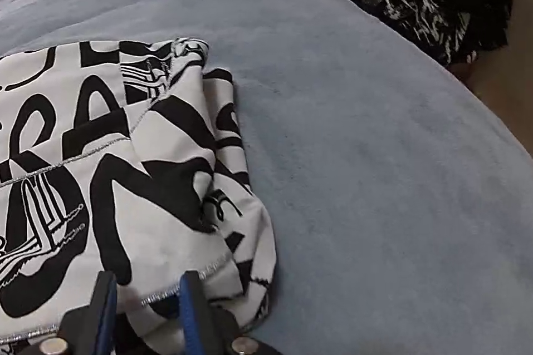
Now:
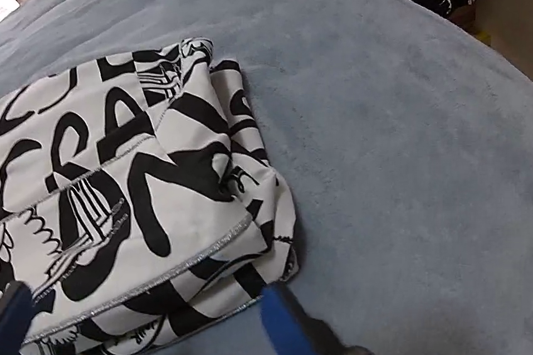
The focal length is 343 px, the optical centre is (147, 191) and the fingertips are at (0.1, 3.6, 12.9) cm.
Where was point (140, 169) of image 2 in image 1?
[107, 173]
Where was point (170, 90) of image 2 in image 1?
[153, 90]
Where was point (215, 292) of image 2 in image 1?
[173, 331]
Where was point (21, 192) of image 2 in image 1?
out of view
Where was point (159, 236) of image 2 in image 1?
[118, 258]
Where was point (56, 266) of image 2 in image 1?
out of view
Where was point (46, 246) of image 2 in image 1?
out of view
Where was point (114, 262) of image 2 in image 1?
[62, 279]
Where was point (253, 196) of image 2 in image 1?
[233, 228]
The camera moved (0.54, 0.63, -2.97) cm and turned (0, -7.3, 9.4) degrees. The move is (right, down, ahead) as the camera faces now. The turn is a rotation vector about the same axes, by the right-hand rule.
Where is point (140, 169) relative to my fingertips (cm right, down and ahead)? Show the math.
Same point in image 1: (107, 173)
Lens distortion: small
Corrected for the turn = (107, 173) rotated by (0, 7.3, -9.4) degrees = (148, 176)
Parallax in x = 148 - 140 = 8 px, too small to triangulate
Depth by eye ≈ 22.3 cm
Right of the camera = (x - centre x) * depth / focal length = (140 - 147) * 22.3 / 343 = -0.5 cm
Down from the camera = (y - centre y) * depth / focal length = (169 - 191) * 22.3 / 343 = -1.4 cm
Offset = (right, down, depth) - fingertips = (-0.5, -1.4, 22.3) - (0.1, 3.6, 12.9) = (-0.6, -5.0, 9.4) cm
Would closing now pinch that exact spot? no
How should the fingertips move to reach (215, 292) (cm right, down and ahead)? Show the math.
Same point in image 1: (173, 331)
Lens distortion: too large to triangulate
Depth by eye ≈ 17.9 cm
Right of the camera ≈ 3.7 cm
Down from the camera ≈ 5.5 cm
Offset = (right, down, depth) - fingertips = (3.7, 5.5, 17.9) - (0.1, 3.6, 12.9) = (3.6, 1.9, 5.0) cm
Would closing now pinch that exact spot? no
